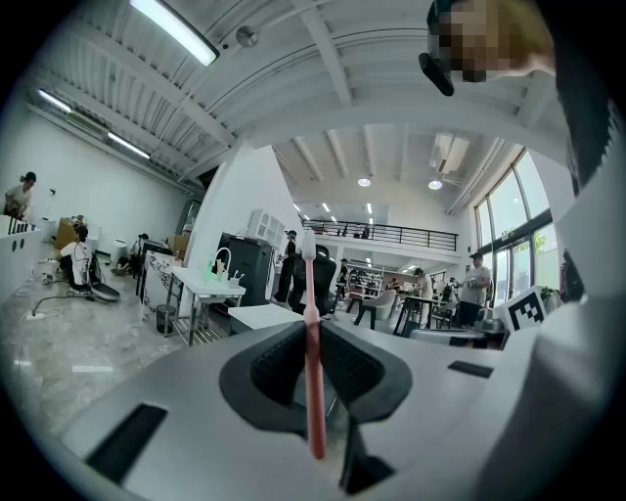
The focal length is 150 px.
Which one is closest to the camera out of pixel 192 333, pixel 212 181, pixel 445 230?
pixel 192 333

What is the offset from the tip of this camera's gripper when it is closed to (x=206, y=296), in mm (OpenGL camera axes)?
(-807, -295, -834)

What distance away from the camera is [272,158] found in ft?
11.365

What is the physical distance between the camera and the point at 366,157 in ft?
19.132

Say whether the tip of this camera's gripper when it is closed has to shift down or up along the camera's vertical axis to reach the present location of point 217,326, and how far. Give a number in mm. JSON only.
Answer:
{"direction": "down", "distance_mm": 780}

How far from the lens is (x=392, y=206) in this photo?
6476 mm

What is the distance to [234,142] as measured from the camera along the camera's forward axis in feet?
6.287

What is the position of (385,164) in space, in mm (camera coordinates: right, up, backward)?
(3322, 3887, -5785)

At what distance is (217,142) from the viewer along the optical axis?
207.7cm

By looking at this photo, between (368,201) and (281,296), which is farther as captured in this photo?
(368,201)

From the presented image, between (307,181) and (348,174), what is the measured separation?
2.430 meters

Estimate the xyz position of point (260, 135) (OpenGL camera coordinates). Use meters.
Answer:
(-0.698, 1.529, -1.617)

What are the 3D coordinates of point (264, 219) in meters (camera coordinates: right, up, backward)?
(-1.100, 0.688, -3.222)

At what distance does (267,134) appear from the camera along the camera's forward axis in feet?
5.246

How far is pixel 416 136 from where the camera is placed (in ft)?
12.525

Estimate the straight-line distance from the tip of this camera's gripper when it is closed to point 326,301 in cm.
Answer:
150.6

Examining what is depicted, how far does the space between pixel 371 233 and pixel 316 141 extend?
4.962 meters

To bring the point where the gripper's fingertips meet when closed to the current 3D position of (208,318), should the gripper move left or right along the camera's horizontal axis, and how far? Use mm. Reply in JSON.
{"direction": "left", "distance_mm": 1235}

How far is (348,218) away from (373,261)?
2796 mm

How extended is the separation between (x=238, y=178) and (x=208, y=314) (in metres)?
1.830

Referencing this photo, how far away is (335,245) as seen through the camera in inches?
273.67

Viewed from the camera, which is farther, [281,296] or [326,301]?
[281,296]

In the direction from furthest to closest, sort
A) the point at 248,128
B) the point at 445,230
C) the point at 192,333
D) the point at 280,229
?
the point at 445,230 → the point at 280,229 → the point at 248,128 → the point at 192,333

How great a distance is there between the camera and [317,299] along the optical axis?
5.109ft

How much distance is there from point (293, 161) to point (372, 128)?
3.966 metres

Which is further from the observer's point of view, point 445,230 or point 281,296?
point 445,230

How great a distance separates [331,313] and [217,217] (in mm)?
1852
